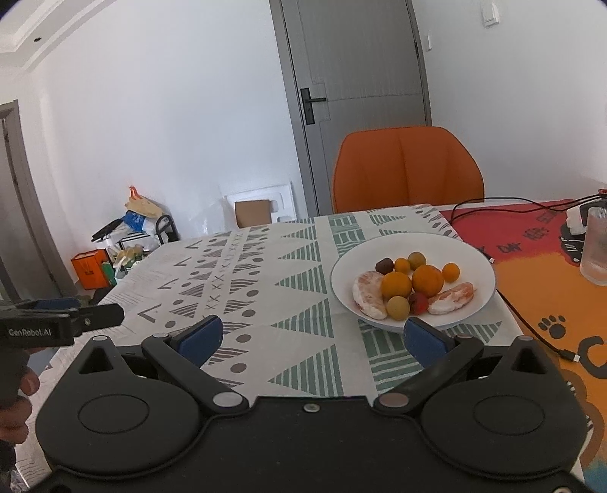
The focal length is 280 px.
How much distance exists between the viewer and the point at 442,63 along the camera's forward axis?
117.2 centimetres

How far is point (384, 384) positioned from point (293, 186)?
1.68 metres

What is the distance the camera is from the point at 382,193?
32.39 inches

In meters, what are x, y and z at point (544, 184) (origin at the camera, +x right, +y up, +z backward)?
(0.771, 0.220, -0.681)

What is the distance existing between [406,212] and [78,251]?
290.1 cm

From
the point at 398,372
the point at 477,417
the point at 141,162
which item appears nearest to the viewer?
the point at 477,417

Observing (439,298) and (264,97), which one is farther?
(264,97)

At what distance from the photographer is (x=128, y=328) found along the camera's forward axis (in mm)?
367

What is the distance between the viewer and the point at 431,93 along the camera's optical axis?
144.2 centimetres

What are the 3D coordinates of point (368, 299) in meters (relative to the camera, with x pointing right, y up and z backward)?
(0.066, -0.056, -0.320)

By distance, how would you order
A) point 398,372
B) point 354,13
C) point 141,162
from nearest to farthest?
point 398,372
point 354,13
point 141,162

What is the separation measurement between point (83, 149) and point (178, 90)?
1.01 m

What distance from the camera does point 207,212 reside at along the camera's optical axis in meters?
1.73

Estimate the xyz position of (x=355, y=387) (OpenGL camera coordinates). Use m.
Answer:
(0.041, -0.129, -0.243)

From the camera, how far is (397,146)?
0.82m

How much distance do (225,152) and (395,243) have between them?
1605 millimetres

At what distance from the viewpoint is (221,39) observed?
53.53 inches

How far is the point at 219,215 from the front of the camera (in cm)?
171.6

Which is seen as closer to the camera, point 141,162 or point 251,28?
point 251,28

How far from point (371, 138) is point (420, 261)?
22.79 inches

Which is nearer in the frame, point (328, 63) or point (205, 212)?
point (328, 63)

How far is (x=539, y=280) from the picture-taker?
1.029 feet
